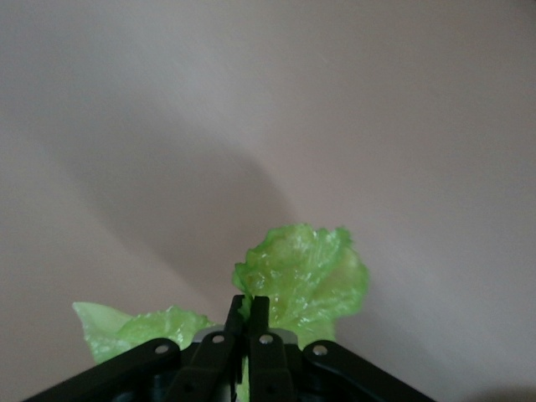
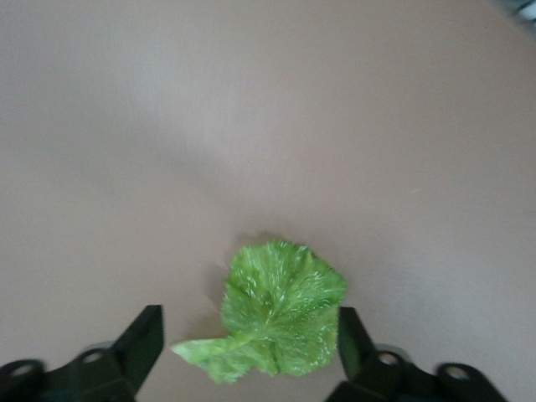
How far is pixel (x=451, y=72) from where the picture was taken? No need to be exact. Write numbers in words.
Twenty-nine centimetres
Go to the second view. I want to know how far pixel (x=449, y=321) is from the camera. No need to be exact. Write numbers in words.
Thirty centimetres
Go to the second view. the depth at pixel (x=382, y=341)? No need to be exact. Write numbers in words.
Thirty-one centimetres
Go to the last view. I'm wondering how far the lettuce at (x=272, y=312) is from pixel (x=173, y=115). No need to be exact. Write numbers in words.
Twenty centimetres
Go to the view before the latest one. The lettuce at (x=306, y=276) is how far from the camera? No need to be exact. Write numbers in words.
Eighteen centimetres
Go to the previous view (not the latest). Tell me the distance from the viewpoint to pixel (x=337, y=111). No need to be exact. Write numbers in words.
Thirty centimetres
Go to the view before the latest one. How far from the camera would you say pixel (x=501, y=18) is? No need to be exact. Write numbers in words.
Twenty-nine centimetres
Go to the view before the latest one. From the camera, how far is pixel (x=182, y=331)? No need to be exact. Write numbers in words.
Nineteen centimetres
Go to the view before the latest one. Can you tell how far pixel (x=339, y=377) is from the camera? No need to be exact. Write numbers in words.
Ten centimetres
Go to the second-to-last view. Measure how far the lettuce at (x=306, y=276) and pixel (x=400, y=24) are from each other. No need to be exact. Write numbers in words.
Twenty-five centimetres
